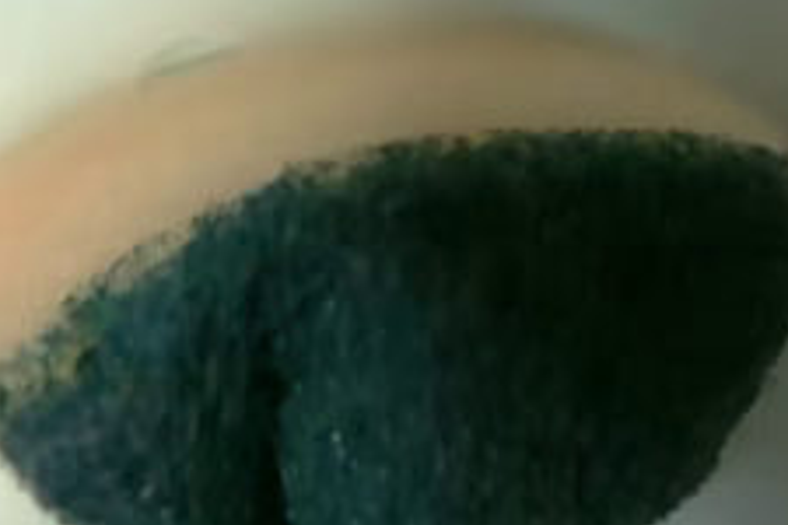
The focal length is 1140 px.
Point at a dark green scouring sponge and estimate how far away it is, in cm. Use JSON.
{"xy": [394, 383], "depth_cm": 7.7}
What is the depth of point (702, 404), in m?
0.085
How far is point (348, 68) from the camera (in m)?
0.087
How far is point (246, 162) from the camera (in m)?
0.083
